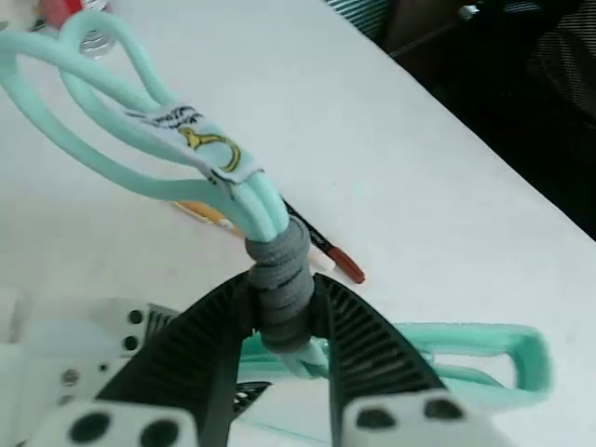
Input: What depth does the camera see the spot at pixel x=33, y=14 at?
A: 15.4 inches
B: 7.7 inches
Output: A
Input: What depth does the camera see the spot at pixel x=251, y=144 at?
A: 12.2 inches
B: 17.1 inches
Output: B
Input: What depth does the camera see the spot at pixel x=321, y=81 at?
A: 37.2 inches
B: 19.5 inches
Output: B
Input: What depth does the camera see the spot at pixel x=229, y=307 at?
A: 2.6 inches
B: 4.5 inches
C: 1.5 inches
Output: B
Input: What depth does the camera see the spot at pixel x=500, y=321 at?
A: 30.9 inches
B: 15.6 inches
C: 22.0 inches
Output: B
Input: What depth does the camera see the spot at pixel x=169, y=333 at?
A: 12.4 inches
B: 4.1 inches
C: 21.7 inches
D: 7.1 inches
Output: B
Input: Checking: how far is the spot at pixel x=33, y=14 from the spot at pixel x=500, y=321?
A: 10.9 inches
B: 5.7 inches
C: 20.7 inches
D: 39.4 inches
Output: C
Input: Measure how far the spot at pixel x=88, y=289 and the spot at pixel x=321, y=81 are from each other.
A: 18.5 inches
B: 6.5 inches
C: 9.2 inches
D: 13.1 inches
Output: D
